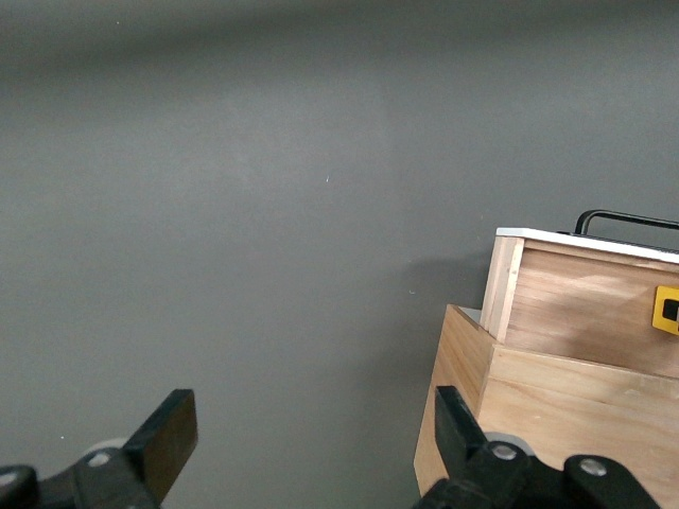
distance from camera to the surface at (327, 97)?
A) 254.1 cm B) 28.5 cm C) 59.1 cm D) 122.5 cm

C)

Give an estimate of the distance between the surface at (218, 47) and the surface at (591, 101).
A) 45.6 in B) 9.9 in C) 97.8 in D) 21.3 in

D)

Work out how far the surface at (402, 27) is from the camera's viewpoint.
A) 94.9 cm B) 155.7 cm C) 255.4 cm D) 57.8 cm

D)

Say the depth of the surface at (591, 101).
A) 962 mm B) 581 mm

B)

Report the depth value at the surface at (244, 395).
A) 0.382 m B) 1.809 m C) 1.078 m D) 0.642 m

D)

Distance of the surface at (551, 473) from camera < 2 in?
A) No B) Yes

A)

